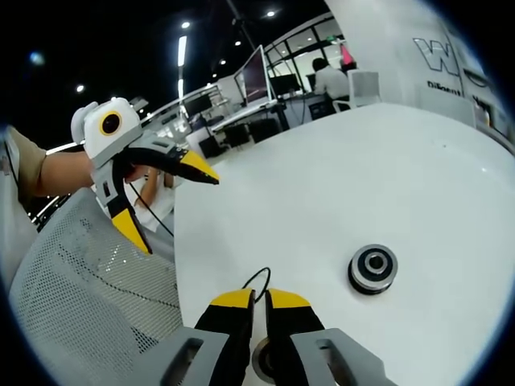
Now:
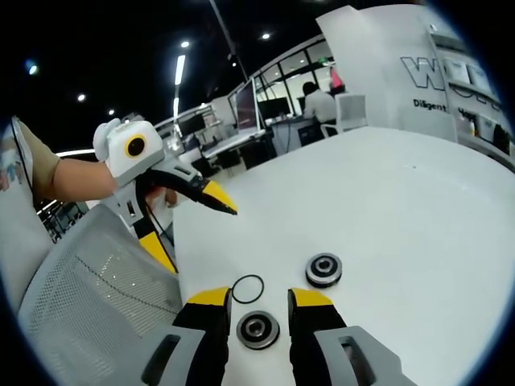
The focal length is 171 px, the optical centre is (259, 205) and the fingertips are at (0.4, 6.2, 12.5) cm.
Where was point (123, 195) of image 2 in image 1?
[100, 177]
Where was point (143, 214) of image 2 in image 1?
[118, 192]
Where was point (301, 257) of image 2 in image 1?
[336, 250]
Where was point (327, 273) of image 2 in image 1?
[379, 275]
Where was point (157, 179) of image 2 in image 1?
[136, 158]
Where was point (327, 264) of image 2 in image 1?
[381, 261]
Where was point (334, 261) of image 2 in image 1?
[389, 258]
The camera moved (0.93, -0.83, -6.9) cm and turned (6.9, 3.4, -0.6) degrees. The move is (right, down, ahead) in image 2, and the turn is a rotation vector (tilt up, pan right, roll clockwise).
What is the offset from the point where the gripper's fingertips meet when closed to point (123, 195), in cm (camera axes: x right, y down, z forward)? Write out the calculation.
In image 1: (100, 177)
Lens distortion: too large to triangulate
Depth by eye: about 15.6 cm
Right of the camera: about -16.2 cm
Down from the camera: about -1.1 cm
Offset = (right, down, depth) - fingertips = (-16.2, -1.1, 15.6) - (0.4, 6.2, 12.5) = (-16.6, -7.3, 3.1) cm
If I closed now, would that point be between the fingertips? no
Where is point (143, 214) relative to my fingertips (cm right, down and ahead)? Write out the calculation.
In image 1: (118, 192)
Lens distortion: too large to triangulate
Depth by eye: about 15.4 cm
Right of the camera: about -12.5 cm
Down from the camera: about 1.0 cm
Offset = (right, down, depth) - fingertips = (-12.5, 1.0, 15.4) - (0.4, 6.2, 12.5) = (-12.9, -5.2, 2.9) cm
If I closed now, would that point be between the fingertips? no
